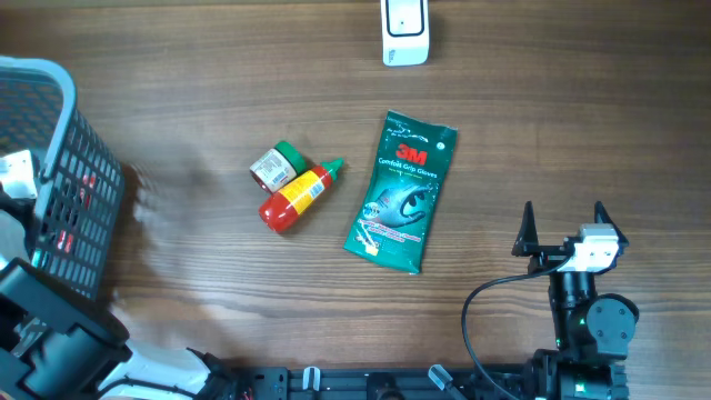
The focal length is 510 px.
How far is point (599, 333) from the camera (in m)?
0.58
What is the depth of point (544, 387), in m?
0.64
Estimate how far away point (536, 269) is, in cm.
71.0
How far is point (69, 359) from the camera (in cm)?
45.6
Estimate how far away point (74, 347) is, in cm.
45.8
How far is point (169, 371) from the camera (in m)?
0.59
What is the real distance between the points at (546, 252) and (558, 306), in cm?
7.4
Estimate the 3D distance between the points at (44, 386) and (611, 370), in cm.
63.1
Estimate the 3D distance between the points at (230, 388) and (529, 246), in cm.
47.4
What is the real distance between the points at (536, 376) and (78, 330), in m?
0.57
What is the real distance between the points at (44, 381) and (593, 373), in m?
0.61
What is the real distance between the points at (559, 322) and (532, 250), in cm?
10.0
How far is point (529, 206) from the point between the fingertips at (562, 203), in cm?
5.2
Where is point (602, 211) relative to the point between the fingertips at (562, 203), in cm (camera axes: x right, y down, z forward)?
4.7, 1.1, -2.4
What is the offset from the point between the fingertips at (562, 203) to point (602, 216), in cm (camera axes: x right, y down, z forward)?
4.5, 1.7, -2.7
